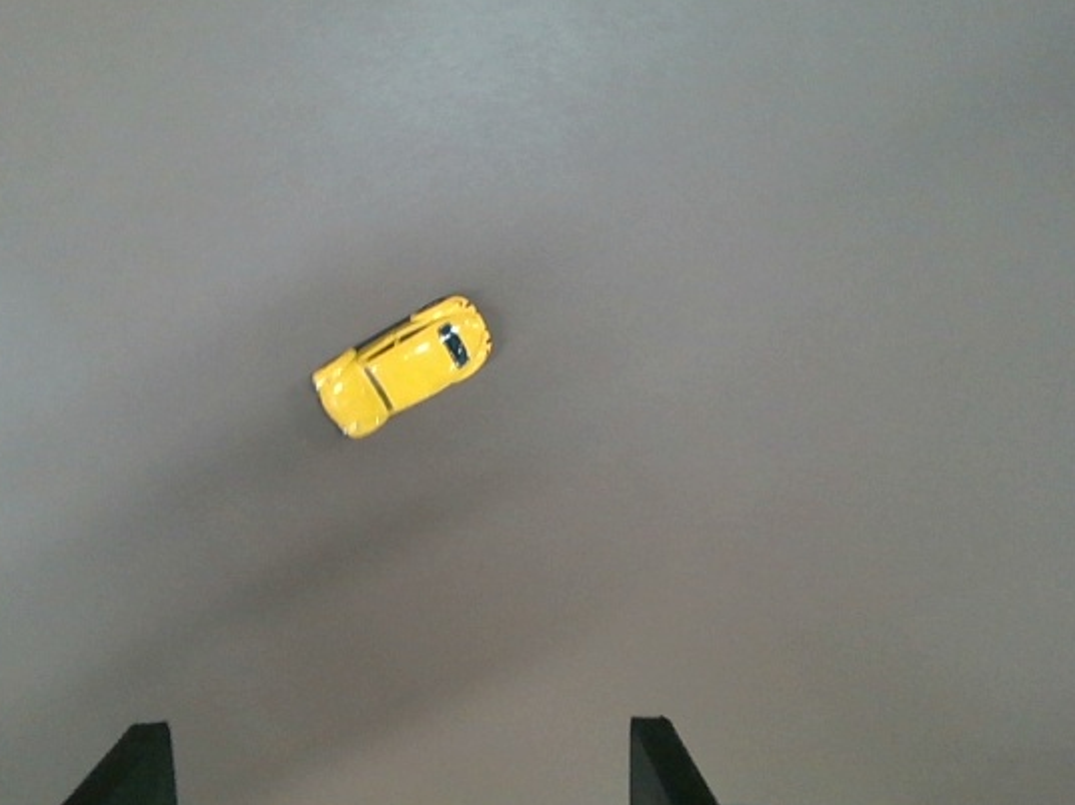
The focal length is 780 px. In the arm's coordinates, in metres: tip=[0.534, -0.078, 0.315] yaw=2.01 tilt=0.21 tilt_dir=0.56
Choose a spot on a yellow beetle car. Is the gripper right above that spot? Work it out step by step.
Yellow beetle car: at (431, 351)
Where the gripper would land: (416, 387)
Error right in the image ≈ 0.009 m
Error up in the image ≈ 0.021 m
Image right, in the arm's axes = (cos(yaw), sin(yaw)) = (cos(2.01), sin(2.01)) = (-0.425, 0.905)
Image up, in the arm's axes = (-sin(yaw), cos(yaw)) = (-0.905, -0.425)
Move = error right × image right + error up × image up = 0.009 × (-0.425, 0.905) + 0.021 × (-0.905, -0.425) = (-0.023, -0.001) m
Goal = tip + move = (0.534, -0.078) + (-0.023, -0.001) = (0.511, -0.079) m
Length of the move = √((-0.023)² + (-0.001)²) = 0.023 m
Lined up (within 0.02 m)? 0.023 ≥ 0.02, so no
